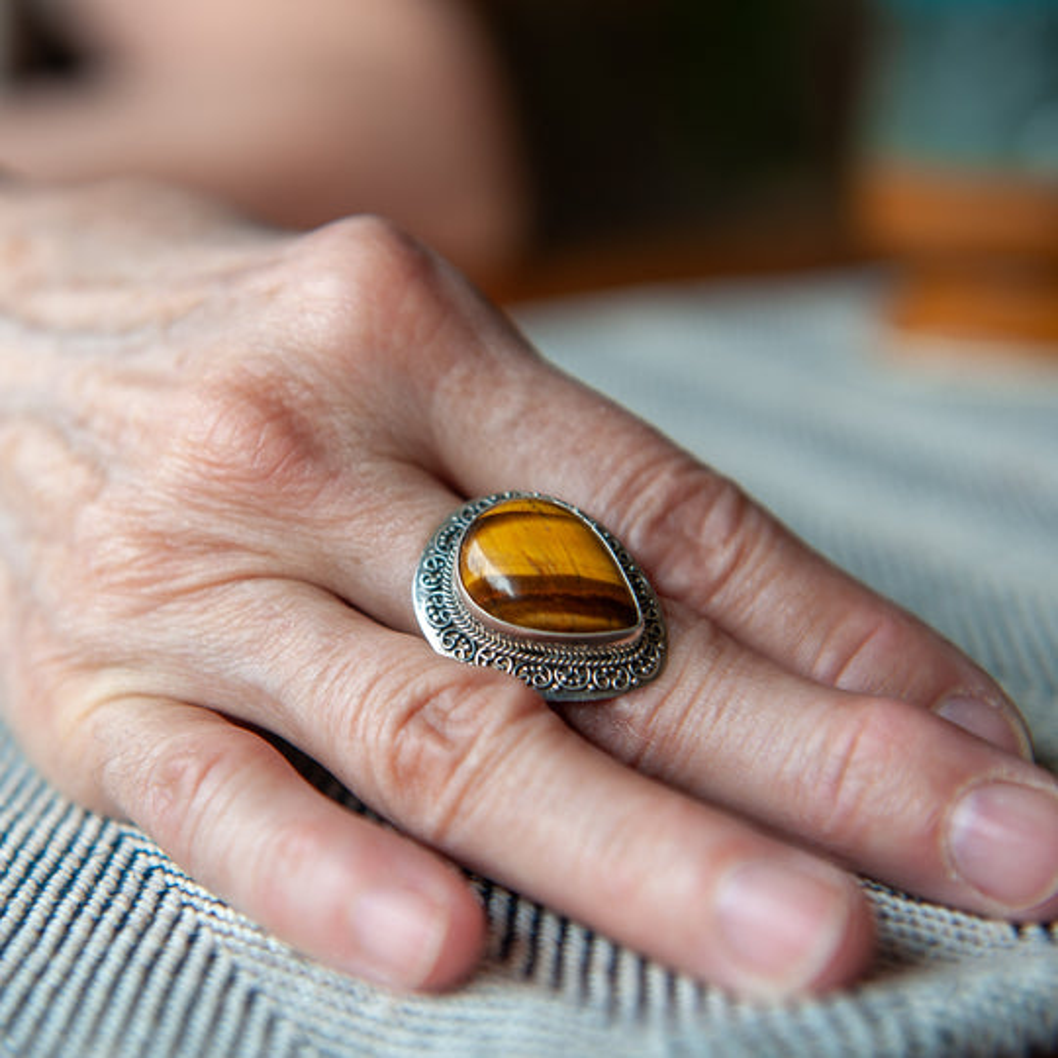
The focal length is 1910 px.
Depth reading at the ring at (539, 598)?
Around 0.195 m.
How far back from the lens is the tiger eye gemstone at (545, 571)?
It's 0.197 m away.
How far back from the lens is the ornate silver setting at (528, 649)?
The depth is 0.196 m.
